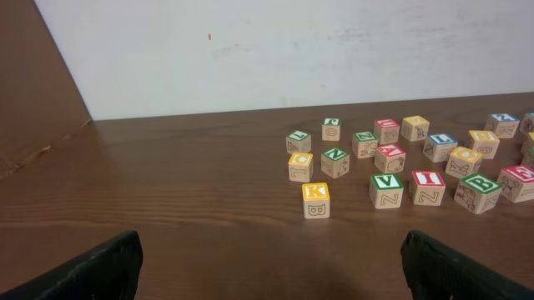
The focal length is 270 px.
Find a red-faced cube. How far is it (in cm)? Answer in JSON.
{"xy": [516, 176], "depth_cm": 30.5}
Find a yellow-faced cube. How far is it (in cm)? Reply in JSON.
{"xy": [315, 195], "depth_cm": 31.3}
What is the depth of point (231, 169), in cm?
43.2
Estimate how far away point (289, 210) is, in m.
0.339
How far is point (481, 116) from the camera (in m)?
0.490
